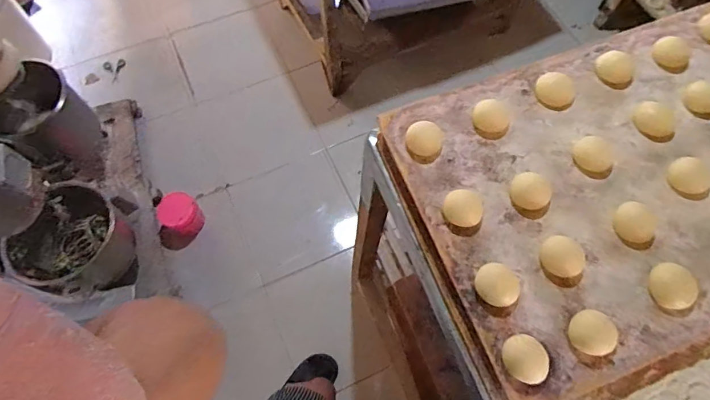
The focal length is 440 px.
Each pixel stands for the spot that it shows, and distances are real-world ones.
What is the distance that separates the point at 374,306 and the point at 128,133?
1124 millimetres

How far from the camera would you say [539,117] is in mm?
642

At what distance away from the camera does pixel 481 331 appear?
0.530m

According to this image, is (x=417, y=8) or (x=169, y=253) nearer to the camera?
(x=169, y=253)

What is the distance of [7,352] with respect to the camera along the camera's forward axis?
0.300ft

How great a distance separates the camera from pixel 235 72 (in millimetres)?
1912

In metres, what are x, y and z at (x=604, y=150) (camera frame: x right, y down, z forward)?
(0.350, -0.070, 0.613)

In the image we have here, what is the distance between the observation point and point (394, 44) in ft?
5.882

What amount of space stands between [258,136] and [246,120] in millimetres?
99

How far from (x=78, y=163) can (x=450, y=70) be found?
1.459 metres

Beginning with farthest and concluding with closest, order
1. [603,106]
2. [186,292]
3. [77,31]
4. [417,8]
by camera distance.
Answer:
[77,31] > [417,8] > [186,292] > [603,106]

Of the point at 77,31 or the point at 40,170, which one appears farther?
the point at 77,31

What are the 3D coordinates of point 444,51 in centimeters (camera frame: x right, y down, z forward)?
(37.9, -62.9, 184.2)

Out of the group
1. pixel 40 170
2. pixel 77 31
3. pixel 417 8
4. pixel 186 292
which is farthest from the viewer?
pixel 77 31

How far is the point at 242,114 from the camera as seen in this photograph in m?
1.857

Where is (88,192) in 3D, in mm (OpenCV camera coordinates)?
(-819, -23, 1335)

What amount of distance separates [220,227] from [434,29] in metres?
1.170

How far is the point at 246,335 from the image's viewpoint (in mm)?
1549

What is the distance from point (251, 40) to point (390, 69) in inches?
24.62

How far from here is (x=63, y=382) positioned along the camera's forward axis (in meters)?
0.099

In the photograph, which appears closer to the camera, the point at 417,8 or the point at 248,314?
the point at 248,314

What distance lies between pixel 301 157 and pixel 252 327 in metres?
0.660

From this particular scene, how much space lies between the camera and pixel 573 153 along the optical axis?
61.1 cm
